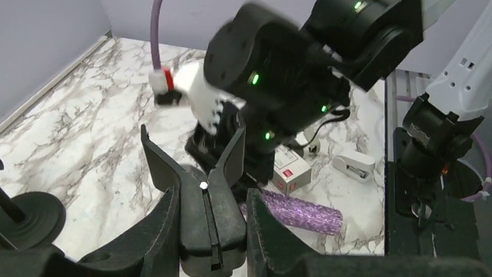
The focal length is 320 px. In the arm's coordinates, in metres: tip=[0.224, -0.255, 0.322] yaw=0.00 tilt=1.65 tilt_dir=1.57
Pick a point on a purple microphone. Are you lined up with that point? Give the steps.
Purple microphone: at (295, 213)
Spot straight below the gripper: (216, 196)
Offset right in the picture ≈ 0.089 m
Offset up in the picture ≈ 0.170 m (measured parallel to the ground, though from here the point appears below the landing spot)
Picture right, in the arm's axes = (cos(yaw), sin(yaw)) = (cos(0.00), sin(0.00)) = (1.000, 0.000)
Picture up, in the arm's axes = (-sin(yaw), cos(yaw)) = (0.000, 1.000)
Move = offset right × picture right + offset up × picture up = 0.089 × (1.000, 0.000) + 0.170 × (0.000, 1.000) = (0.089, 0.170) m
Target = tip + move = (0.224, -0.255) + (0.089, 0.170) = (0.313, -0.085) m
Length of the move = √(0.089² + 0.170²) = 0.192 m
Lined up (within 0.02 m)? 0.192 ≥ 0.02, so no
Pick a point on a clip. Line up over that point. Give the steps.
Clip: at (355, 164)
Spot straight below the gripper: (216, 196)
Offset right in the picture ≈ 0.201 m
Offset up in the picture ≈ 0.266 m
Picture right, in the arm's axes = (cos(yaw), sin(yaw)) = (cos(0.00), sin(0.00)) = (1.000, 0.000)
Picture up, in the arm's axes = (-sin(yaw), cos(yaw)) = (0.000, 1.000)
Move = offset right × picture right + offset up × picture up = 0.201 × (1.000, 0.000) + 0.266 × (0.000, 1.000) = (0.201, 0.266) m
Target = tip + move = (0.224, -0.255) + (0.201, 0.266) = (0.425, 0.011) m
Length of the move = √(0.201² + 0.266²) = 0.333 m
Lined up before moving (within 0.02 m)? 0.333 ≥ 0.02, so no
